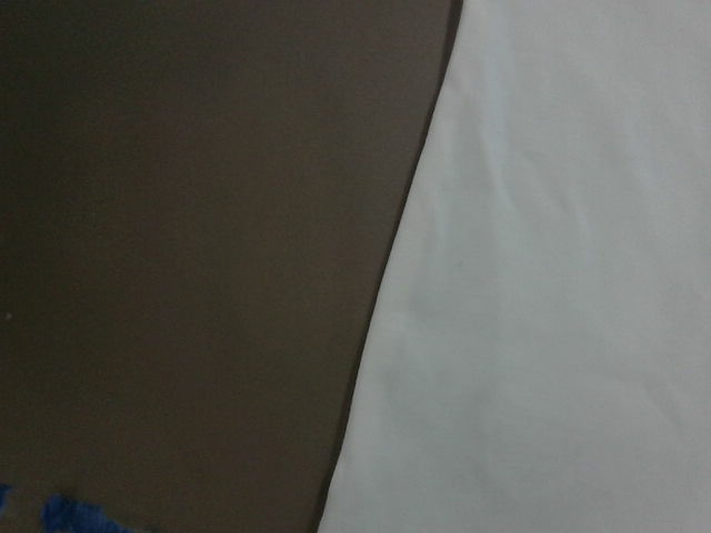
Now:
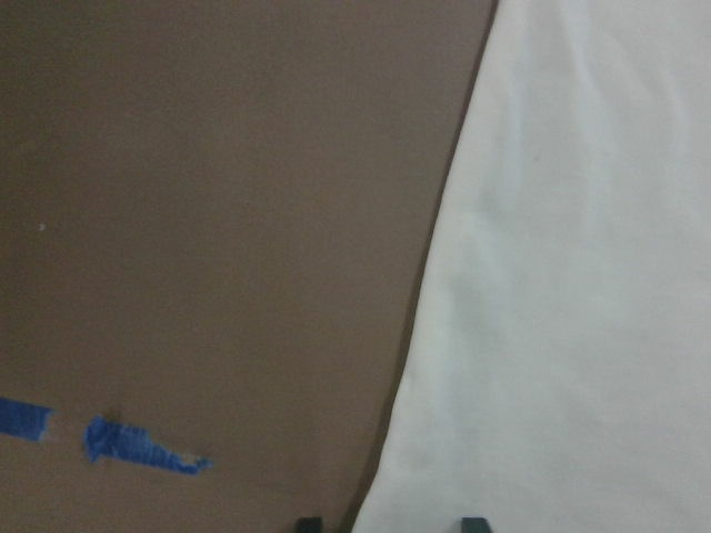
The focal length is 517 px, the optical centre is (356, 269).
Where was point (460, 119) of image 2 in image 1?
[394, 229]
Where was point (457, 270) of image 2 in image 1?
[388, 363]
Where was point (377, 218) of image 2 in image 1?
[318, 315]
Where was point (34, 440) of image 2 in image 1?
out of view
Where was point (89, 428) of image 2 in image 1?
[47, 505]
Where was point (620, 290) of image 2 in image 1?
[532, 382]
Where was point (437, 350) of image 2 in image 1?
[369, 435]
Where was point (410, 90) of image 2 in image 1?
[351, 203]
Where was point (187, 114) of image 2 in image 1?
[150, 219]
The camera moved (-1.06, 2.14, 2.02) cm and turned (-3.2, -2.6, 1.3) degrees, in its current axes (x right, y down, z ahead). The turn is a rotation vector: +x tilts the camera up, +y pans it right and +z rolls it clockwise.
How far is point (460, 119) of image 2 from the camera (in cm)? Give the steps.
In image 1: (394, 229)
Lens distortion: small
With the camera's turn undone = (394, 229) rotated by (3.2, 2.6, -1.3) degrees = (417, 198)
Disparity in y = 198 - 119 = 79 px
Pixels from centre = 198 - 269 = -71 px
Depth = (focal length × move down - pixels from centre × move ahead) / disparity = (517 × 2.14 - (-71) × 2.02) / 79 = (1106.38 - (-143.42)) / 79 = 1249.8 / 79 = 15.8 cm
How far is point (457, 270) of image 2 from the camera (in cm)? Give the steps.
In image 1: (388, 363)
Lens distortion: small
With the camera's turn undone = (388, 363) rotated by (3.2, 2.6, -1.3) degrees = (413, 333)
Disparity in y = 333 - 270 = 63 px
Pixels from centre = 333 - 269 = 64 px
Depth = (focal length × move down - pixels from centre × move ahead) / disparity = (517 × 2.14 - 64 × 2.02) / 63 = (1106.38 - 129.28) / 63 = 977.1 / 63 = 15.5 cm
